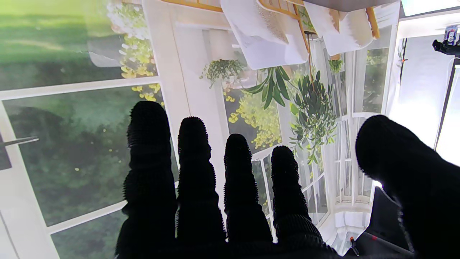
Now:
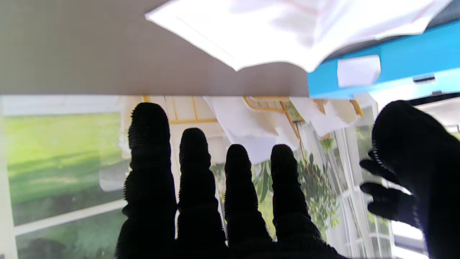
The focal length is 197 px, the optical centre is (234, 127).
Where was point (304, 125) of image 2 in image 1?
[315, 39]
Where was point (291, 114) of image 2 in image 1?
[304, 23]
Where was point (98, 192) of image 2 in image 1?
[89, 66]
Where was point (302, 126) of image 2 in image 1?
[314, 40]
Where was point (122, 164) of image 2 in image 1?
[112, 40]
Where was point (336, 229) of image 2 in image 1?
[330, 146]
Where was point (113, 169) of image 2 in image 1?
[103, 43]
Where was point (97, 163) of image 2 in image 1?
[84, 32]
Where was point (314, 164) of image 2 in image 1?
[320, 82]
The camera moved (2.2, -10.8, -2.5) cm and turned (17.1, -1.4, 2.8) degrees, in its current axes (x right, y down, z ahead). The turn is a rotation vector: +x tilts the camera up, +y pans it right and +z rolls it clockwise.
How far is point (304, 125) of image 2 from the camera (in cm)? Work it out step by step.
Match in image 1: (315, 39)
Lens distortion: small
With the camera's turn undone = (315, 39) rotated by (-17.1, 1.4, -2.8) degrees = (311, 99)
Disparity in y = 99 - 125 = -26 px
Pixels from centre = 99 - 127 = -28 px
Depth = (focal length · move down - pixels from centre · move ahead) / disparity = (197 · (-10.8) - (-28) · (-2.5)) / (-26) = (-2127.6 - 70) / (-26) = -2197.6 / (-26) = 84.5 cm
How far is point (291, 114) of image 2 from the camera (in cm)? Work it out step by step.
Match in image 1: (304, 23)
Lens distortion: small
With the camera's turn undone = (304, 23) rotated by (-17.1, 1.4, -2.8) degrees = (299, 86)
Disparity in y = 86 - 114 = -28 px
Pixels from centre = 86 - 127 = -41 px
Depth = (focal length · move down - pixels from centre · move ahead) / disparity = (197 · (-10.8) - (-41) · (-2.5)) / (-28) = (-2127.6 - 102.5) / (-28) = -2230.1 / (-28) = 79.6 cm
